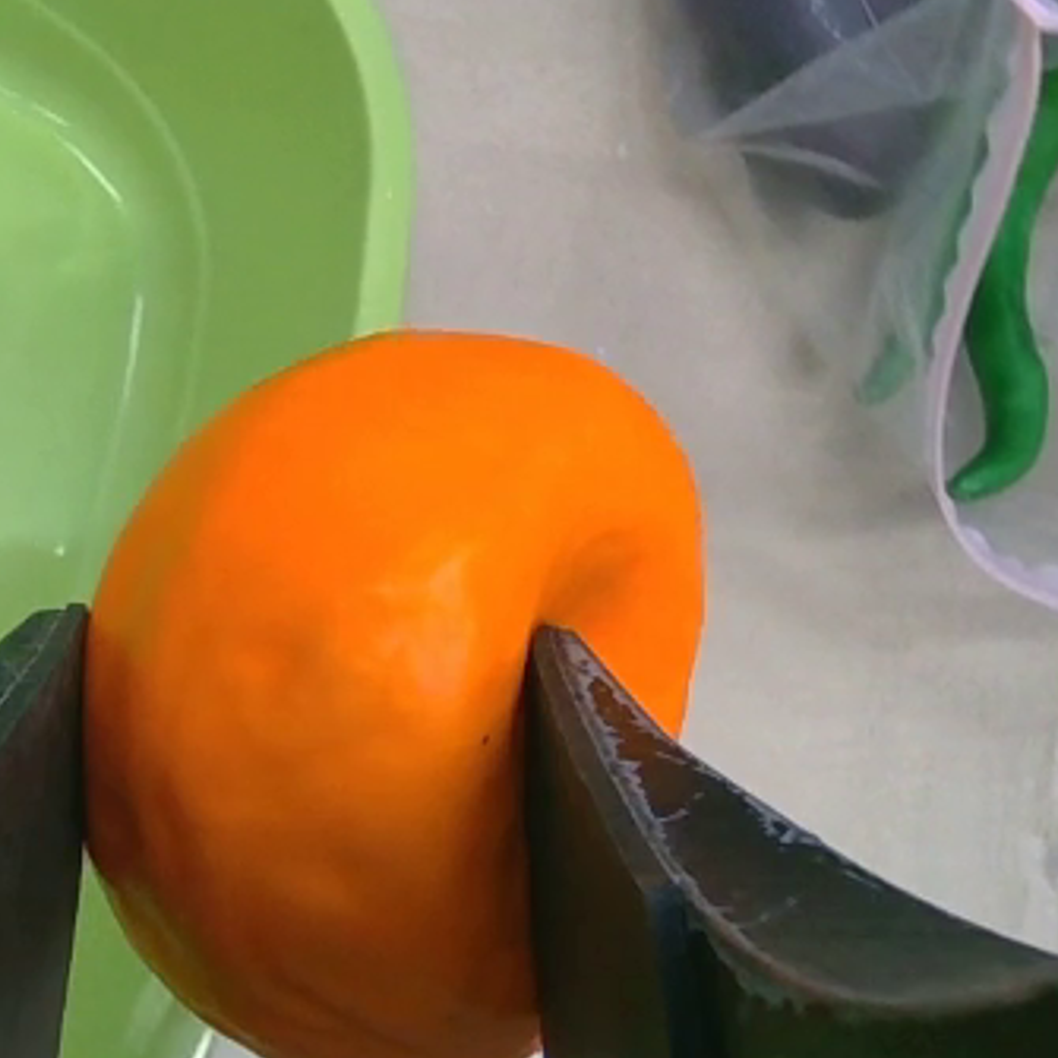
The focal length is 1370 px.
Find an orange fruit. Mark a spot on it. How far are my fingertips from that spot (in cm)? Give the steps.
Where the fingertips would meet: at (315, 649), depth ≈ 14.8 cm
Orange fruit: at (437, 497), depth ≈ 12.9 cm
Forward = object depth - fingertip depth = 12.9 - 14.8 = -1.9 cm
Right of the fingertips ≈ 1.2 cm
Down from the fingertips ≈ -1.7 cm
Straight-line distance = √(forward² + right² + down²) = √((-1.9)² + 1.2² + (-1.7)²) = 2.8 cm
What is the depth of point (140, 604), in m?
0.131
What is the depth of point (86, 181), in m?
0.297
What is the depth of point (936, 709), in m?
0.366
